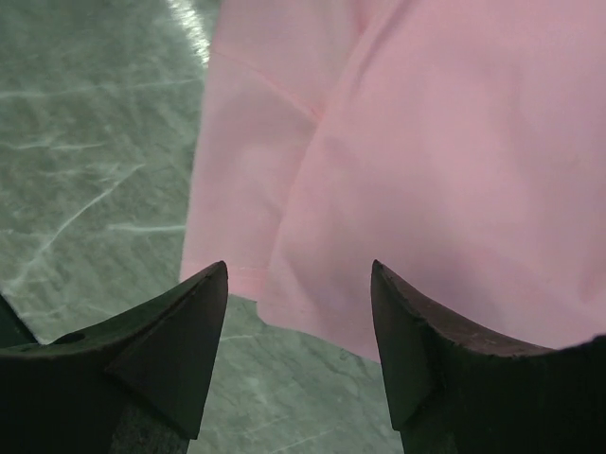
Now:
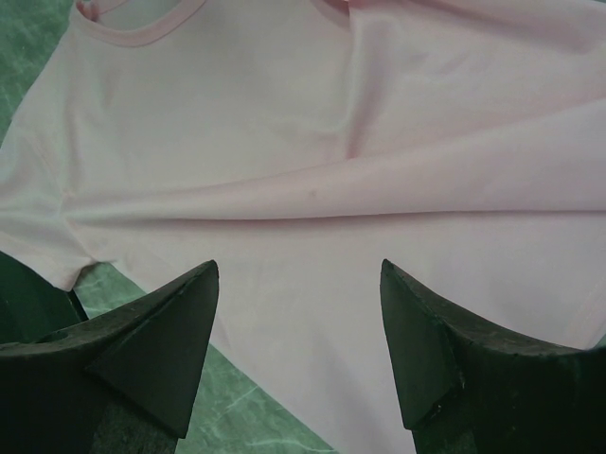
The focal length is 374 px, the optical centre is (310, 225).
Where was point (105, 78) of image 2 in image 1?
out of view
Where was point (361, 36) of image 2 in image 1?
out of view
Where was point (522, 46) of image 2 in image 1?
out of view
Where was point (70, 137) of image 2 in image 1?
out of view
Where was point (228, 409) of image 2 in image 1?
out of view
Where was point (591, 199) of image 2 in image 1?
out of view
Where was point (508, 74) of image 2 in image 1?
out of view
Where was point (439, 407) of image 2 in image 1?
on the gripper
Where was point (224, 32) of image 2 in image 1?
out of view
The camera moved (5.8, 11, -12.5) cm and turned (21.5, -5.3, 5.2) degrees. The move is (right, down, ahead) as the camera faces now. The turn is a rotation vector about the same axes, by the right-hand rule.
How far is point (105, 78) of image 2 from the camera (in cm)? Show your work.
Match in image 1: out of view, so can't triangulate
Depth by eye ≈ 35.6 cm
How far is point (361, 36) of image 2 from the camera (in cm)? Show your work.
Match in image 1: out of view, so can't triangulate
Depth by eye ≈ 30.2 cm
